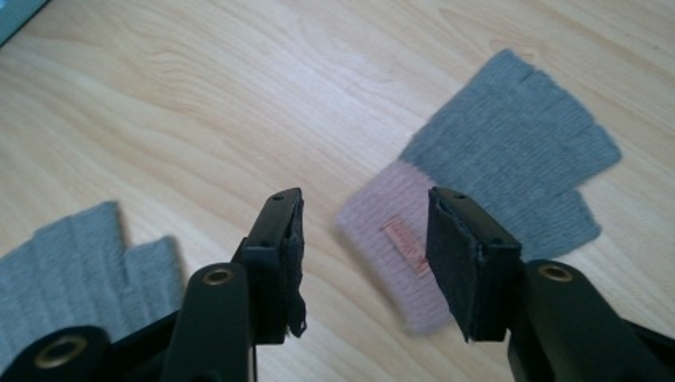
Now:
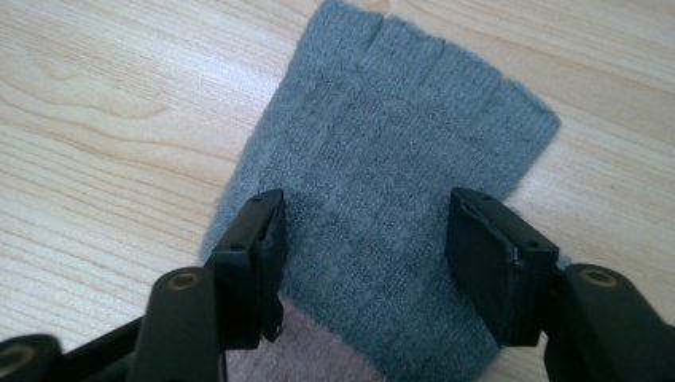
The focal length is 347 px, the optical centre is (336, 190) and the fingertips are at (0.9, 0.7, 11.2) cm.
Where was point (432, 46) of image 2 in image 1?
[558, 92]
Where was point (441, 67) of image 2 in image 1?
[560, 105]
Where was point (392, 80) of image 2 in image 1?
[530, 103]
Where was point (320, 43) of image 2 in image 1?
[495, 72]
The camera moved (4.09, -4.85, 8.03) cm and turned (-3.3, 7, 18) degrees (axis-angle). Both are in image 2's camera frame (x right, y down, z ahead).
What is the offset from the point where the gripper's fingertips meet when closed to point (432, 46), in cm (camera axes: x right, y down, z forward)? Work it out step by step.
In image 1: (558, 92)
Lens distortion: small
Corrected for the turn = (558, 92) rotated by (3.3, -7, -18) degrees = (466, 22)
Shift in x = 466 - 432 = 34 px
Pixels from centre = 466 - 336 = 130 px
Depth = (focal length * move right - pixels from centre * move ahead) / shift = (347 * 4.09 - 130 * 8.03) / 34 = (1419.23 - 1043.9) / 34 = 375.33 / 34 = 11.0 cm
Right of the camera = (x - centre x) * depth / focal length = (432 - 336) * 11.0 / 347 = 3.0 cm
Down from the camera = (y - centre y) * depth / focal length = (46 - 190) * 11.0 / 347 = -4.6 cm
From the fingertips = (right, down, depth) - fingertips = (3.0, -4.6, 11.0) - (0.9, 0.7, 11.2) = (2.1, -5.3, -0.2) cm
Is that point where the fingertips would close? no
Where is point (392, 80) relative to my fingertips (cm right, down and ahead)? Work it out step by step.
In image 1: (530, 103)
Lens distortion: small
Corrected for the turn = (530, 103) rotated by (3.3, -7, -18) degrees = (444, 39)
Shift in x = 444 - 392 = 52 px
Pixels from centre = 444 - 336 = 108 px
Depth = (focal length * move right - pixels from centre * move ahead) / shift = (347 * 4.09 - 108 * 8.03) / 52 = (1419.23 - 867.24) / 52 = 551.99 / 52 = 10.6 cm
Right of the camera = (x - centre x) * depth / focal length = (392 - 336) * 10.6 / 347 = 1.7 cm
Down from the camera = (y - centre y) * depth / focal length = (80 - 190) * 10.6 / 347 = -3.4 cm
From the fingertips = (right, down, depth) - fingertips = (1.7, -3.4, 10.6) - (0.9, 0.7, 11.2) = (0.8, -4.1, -0.6) cm
Is that point where the fingertips would close? no
